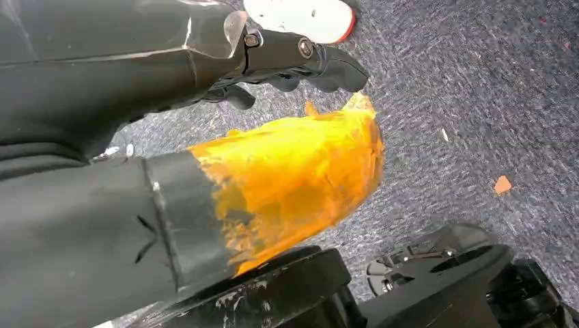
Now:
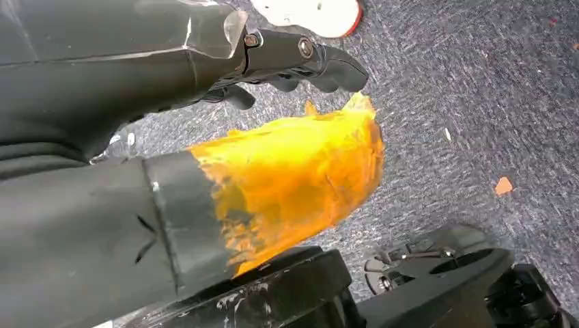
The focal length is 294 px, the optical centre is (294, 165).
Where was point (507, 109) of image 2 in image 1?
[503, 108]
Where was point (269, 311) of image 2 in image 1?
[268, 309]
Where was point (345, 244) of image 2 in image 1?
[347, 248]
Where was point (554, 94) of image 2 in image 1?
[548, 92]
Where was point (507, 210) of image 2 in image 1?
[507, 208]
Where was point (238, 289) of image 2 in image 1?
[237, 287]
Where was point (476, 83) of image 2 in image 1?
[470, 83]
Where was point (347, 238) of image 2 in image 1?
[349, 242]
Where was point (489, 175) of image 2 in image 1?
[487, 175]
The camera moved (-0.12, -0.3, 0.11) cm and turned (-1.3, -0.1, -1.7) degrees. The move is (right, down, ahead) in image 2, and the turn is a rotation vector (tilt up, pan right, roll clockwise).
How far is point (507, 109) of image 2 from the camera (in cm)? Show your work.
Match in image 1: (503, 108)
Lens distortion: small
With the camera's turn undone = (503, 108) rotated by (1.3, 0.1, 1.7) degrees = (506, 107)
Shift in y = 107 − 109 = -2 px, too small to triangulate
Depth by eye ≈ 50.6 cm
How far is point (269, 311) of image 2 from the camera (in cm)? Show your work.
Match in image 1: (268, 309)
Lens distortion: small
With the camera's turn undone = (268, 309) rotated by (1.3, 0.1, 1.7) degrees = (265, 300)
Shift in y = 300 − 311 = -11 px
Pixels from centre = 300 − 165 = 135 px
Depth = (focal length × move down − pixels from centre × move ahead) / shift = (294 × (-0.3) − 135 × 0.11) / (-11) = (-88.2 − 14.85) / (-11) = -103.05 / (-11) = 9.4 cm
